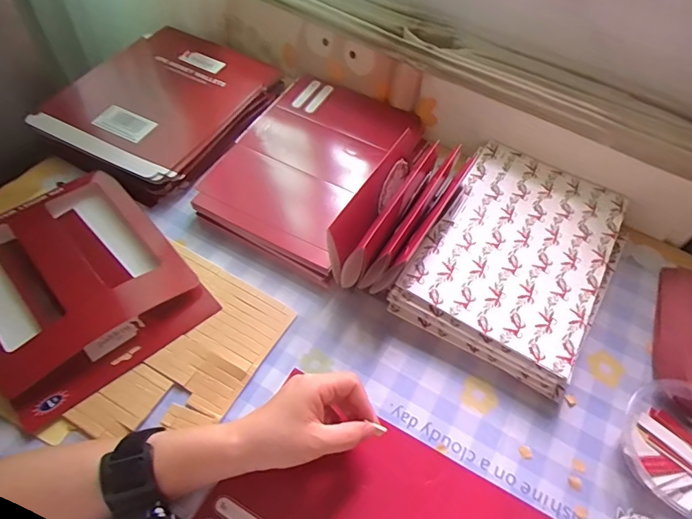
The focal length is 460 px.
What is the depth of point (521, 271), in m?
0.481
